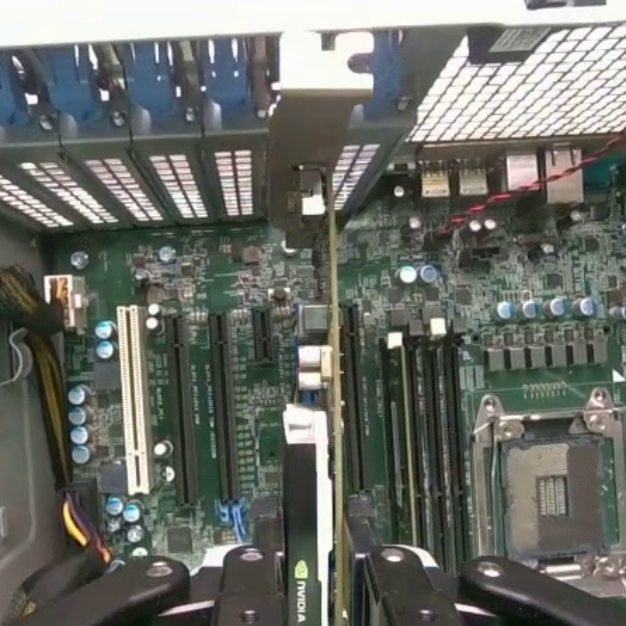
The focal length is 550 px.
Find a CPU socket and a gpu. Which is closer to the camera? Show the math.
CPU socket: at (549, 491), depth ~ 26.9 cm
Gpu: at (309, 521), depth ~ 13.2 cm
Comparison: 13.2 < 26.9
Answer: gpu
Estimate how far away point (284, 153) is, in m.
0.140
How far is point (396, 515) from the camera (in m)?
0.265
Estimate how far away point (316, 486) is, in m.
0.133
